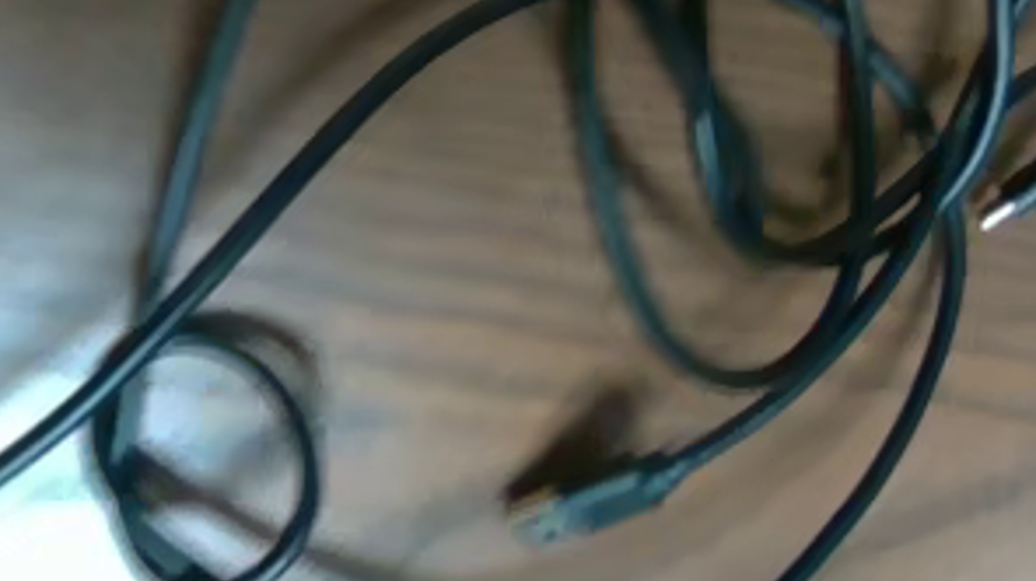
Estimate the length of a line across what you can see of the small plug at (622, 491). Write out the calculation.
Real size ≈ 3.7 cm
Endpoints: (514, 523), (685, 473)
Size in the image = √((685 − 514)² + (523 − 473)²) = 178 px
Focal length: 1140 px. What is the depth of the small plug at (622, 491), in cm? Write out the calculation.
Depth = focal length × real size ÷ size in the image = 1140 × 3.7 ÷ 178 = 23.7 cm
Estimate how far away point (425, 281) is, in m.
0.213
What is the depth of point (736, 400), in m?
0.241
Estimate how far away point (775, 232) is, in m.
0.234
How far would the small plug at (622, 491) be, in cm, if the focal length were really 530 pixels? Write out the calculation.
Depth = focal length × real size ÷ size in the image = 530 × 3.7 ÷ 178 = 11.0 cm
